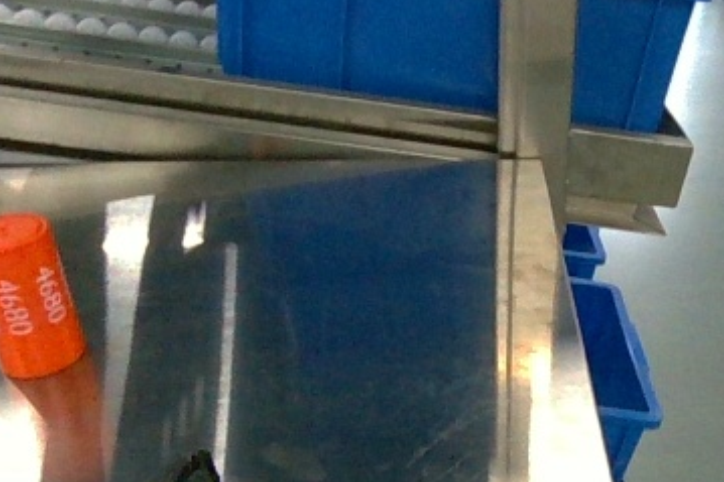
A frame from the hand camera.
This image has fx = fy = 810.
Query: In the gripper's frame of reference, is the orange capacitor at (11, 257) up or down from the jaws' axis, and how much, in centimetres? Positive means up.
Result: -12.4
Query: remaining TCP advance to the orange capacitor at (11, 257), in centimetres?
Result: 29.4
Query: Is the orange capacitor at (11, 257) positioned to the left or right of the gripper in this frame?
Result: left
